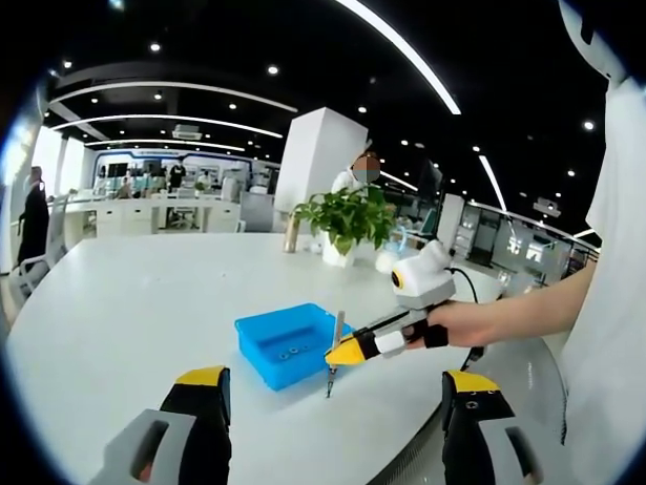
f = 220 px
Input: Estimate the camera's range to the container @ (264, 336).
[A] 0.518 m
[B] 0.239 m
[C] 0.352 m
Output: [C]
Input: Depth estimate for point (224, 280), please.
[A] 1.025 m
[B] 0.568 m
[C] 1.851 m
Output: [B]
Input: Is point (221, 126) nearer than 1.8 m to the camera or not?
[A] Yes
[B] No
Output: [B]
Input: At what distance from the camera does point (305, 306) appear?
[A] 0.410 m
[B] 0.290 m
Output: [A]
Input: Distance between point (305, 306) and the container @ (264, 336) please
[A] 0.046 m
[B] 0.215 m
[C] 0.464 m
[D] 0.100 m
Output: [D]
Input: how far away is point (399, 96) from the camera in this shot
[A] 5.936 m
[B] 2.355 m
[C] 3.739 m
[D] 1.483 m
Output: [B]
